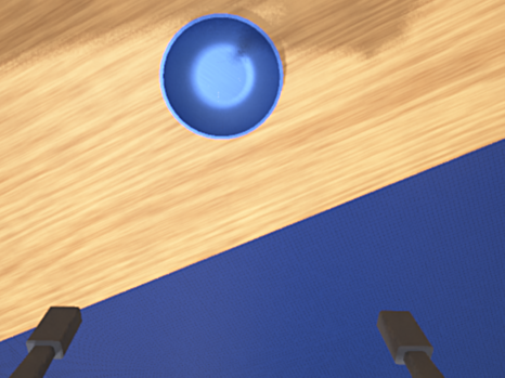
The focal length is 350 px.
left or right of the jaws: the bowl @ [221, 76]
left
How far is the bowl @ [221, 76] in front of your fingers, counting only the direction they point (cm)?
28.3 cm
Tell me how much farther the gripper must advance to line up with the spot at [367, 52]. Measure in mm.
287 mm
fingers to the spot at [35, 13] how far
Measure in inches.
14.2 in
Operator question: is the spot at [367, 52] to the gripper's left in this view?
no
